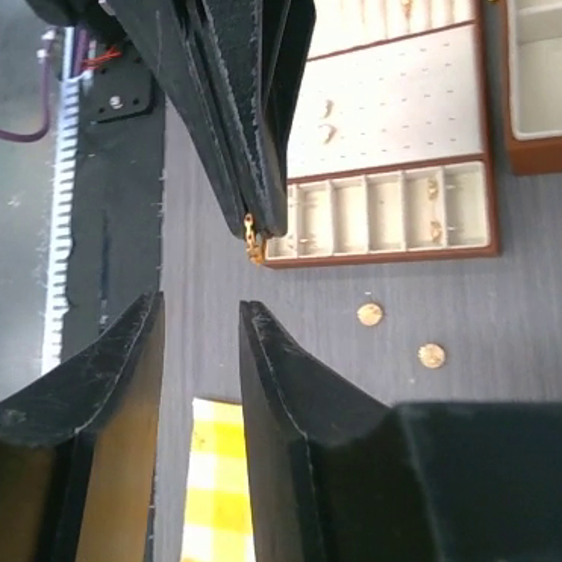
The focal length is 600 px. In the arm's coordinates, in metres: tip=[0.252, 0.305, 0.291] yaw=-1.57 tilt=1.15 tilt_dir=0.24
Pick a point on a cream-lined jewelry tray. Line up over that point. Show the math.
Cream-lined jewelry tray: pixel (391, 174)
Spot straight below the gripper: (405, 349)
Gap right in the picture ≈ 0.003 m
Gap up in the picture ≈ 0.113 m
Picture right, in the arm's axes = (cos(yaw), sin(yaw)) = (cos(-1.57), sin(-1.57)) = (0.001, -1.000)
Picture up, in the arm's axes = (-sin(yaw), cos(yaw)) = (1.000, 0.001)
Move = gap right · picture right + gap up · picture up = 0.003 · (0.001, -1.000) + 0.113 · (1.000, 0.001) = (0.113, -0.003) m
Goal = tip + move = (0.252, 0.305) + (0.113, -0.003) = (0.365, 0.302) m
Length of the move = √(0.113² + (-0.003)²) = 0.113 m
Lined up before moving (within 0.02 m)? 0.113 ≥ 0.02, so no
